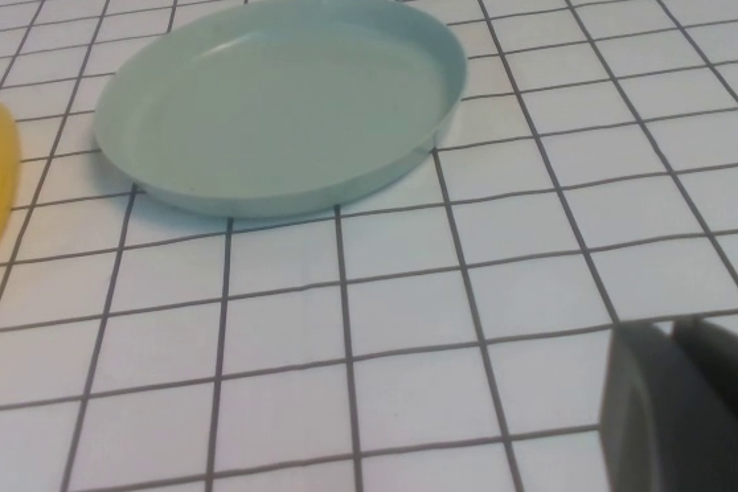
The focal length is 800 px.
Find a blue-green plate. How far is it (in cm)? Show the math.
Pixel: (282, 101)
Edges: (97, 144), (466, 71)
Apparent size = √((466 - 97)² + (144 - 71)²) = 376 px
Physical size ≈ 18.3 cm
Distance = focal length × physical size / apparent size = 800 × 18.3 / 376 = 38.9 cm
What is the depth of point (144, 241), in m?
0.359
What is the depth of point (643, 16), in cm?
45.5
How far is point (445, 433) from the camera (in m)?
0.267
